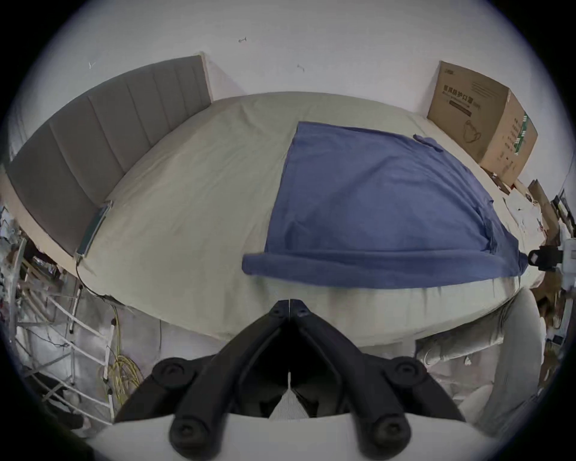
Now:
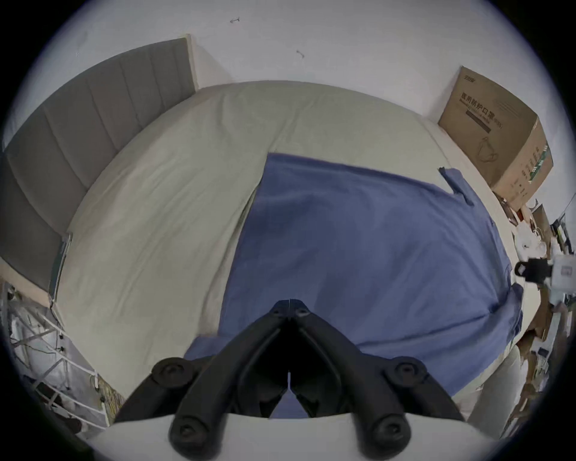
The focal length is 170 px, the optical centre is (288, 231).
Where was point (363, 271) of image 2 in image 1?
[365, 191]
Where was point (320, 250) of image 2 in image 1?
[334, 180]
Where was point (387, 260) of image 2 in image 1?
[381, 188]
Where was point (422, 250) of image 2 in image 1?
[408, 186]
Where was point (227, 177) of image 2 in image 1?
[263, 149]
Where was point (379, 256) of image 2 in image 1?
[375, 185]
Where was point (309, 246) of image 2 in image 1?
[327, 179]
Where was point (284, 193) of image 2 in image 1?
[305, 155]
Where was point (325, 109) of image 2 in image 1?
[326, 110]
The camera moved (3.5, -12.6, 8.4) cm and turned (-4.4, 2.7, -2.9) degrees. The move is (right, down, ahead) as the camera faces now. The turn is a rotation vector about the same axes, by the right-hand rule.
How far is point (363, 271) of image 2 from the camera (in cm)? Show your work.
Match in image 1: (365, 191)
Lens distortion: too large to triangulate
Depth by eye ≈ 17.8 cm
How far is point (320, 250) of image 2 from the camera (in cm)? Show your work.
Match in image 1: (334, 180)
Lens distortion: small
Without the rotation = (334, 180) rotated by (4.4, -2.7, 2.9) degrees = (329, 168)
Parallax in y = 168 − 250 = -82 px
Pixels from centre = 168 − 231 = -63 px
Depth = (focal length × move down − pixels from centre × move ahead) ÷ parallax = (170 × (-12.6) − (-63) × 8.4) ÷ (-82) = (-2142 − (-529.2)) ÷ (-82) = -1612.8 ÷ (-82) = 19.7 cm
